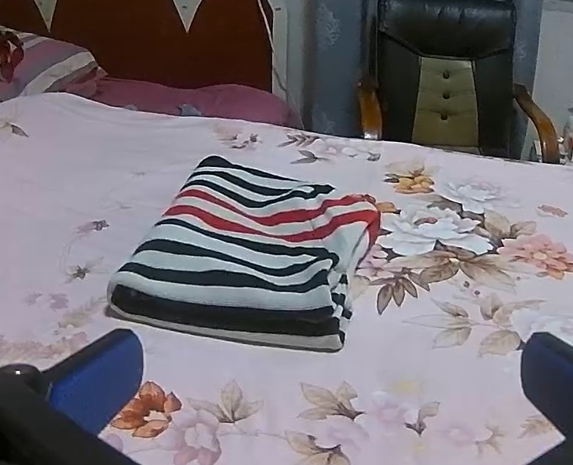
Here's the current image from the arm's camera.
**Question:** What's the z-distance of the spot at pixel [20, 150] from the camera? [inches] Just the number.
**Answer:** 31.7

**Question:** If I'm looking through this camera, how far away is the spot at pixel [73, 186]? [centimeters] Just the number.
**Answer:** 72.3

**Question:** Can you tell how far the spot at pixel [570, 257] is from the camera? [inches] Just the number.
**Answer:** 23.8

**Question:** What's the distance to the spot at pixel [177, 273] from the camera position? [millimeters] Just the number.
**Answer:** 558

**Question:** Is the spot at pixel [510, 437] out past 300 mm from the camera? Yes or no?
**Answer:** yes

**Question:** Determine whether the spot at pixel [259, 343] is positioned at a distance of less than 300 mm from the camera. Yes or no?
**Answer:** no

